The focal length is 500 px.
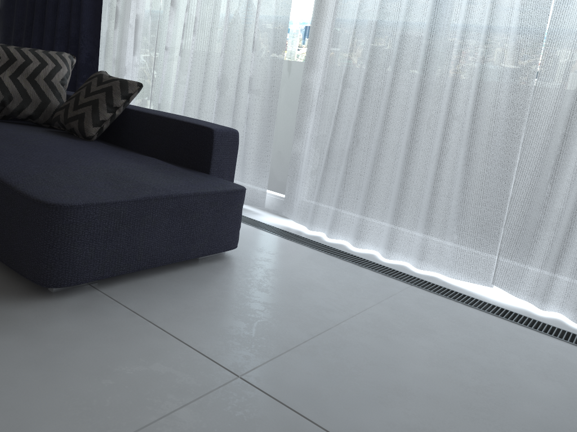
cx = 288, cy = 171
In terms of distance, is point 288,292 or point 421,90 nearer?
point 288,292

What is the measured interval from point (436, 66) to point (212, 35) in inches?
57.6

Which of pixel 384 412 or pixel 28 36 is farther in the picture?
pixel 28 36

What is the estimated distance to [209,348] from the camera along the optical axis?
51.9 inches

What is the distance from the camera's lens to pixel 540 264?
1.97 meters

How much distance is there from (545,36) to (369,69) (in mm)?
748

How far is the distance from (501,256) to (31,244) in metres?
1.73

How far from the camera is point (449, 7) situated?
2.14 meters

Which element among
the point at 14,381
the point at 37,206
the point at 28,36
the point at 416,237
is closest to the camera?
the point at 14,381

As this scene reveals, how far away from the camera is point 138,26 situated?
3441 millimetres

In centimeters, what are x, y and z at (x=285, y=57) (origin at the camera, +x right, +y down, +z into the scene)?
(-1, -66, 286)

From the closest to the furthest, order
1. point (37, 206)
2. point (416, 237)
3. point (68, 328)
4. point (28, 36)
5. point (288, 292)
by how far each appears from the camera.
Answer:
1. point (68, 328)
2. point (37, 206)
3. point (288, 292)
4. point (416, 237)
5. point (28, 36)

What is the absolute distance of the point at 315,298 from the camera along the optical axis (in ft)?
5.77

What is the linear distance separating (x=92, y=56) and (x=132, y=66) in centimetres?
49

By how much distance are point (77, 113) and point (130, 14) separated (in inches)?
52.8

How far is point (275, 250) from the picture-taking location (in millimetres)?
2234

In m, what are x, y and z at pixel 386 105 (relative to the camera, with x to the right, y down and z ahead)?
(0.46, -0.31, 2.31)

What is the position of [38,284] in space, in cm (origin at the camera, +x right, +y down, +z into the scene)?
(-73, 33, 144)

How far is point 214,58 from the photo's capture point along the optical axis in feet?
10.1

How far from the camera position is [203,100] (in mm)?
3109

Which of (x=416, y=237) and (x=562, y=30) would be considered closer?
(x=562, y=30)

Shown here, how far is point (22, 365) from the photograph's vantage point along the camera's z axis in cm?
112

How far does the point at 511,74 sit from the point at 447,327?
103cm
